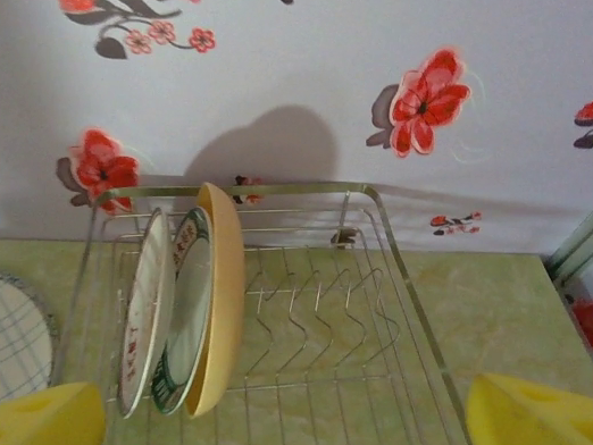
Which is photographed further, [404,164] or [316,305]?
[316,305]

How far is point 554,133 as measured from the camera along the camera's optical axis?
46.4 centimetres

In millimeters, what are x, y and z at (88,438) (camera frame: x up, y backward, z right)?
(-43, -85, -41)

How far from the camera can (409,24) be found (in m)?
0.368

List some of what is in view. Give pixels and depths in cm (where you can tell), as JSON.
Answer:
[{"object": "green-rimmed plate", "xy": [183, 305]}, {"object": "orange-yellow plate", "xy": [220, 294], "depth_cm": 29.4}]

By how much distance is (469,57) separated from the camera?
394 millimetres

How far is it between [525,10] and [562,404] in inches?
15.01

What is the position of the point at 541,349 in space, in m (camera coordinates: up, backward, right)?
(-0.148, -0.523, 0.285)

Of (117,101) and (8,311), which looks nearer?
(117,101)

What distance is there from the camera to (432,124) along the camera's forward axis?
447 mm

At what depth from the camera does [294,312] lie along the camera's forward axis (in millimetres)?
511

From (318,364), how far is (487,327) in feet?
0.702

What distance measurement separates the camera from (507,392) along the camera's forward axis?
8.1 centimetres

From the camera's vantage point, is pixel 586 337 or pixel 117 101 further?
pixel 586 337

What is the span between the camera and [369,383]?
468 mm

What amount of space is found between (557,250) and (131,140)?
56.6 cm

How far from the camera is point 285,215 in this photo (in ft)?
1.735

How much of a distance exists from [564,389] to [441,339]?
0.138 meters
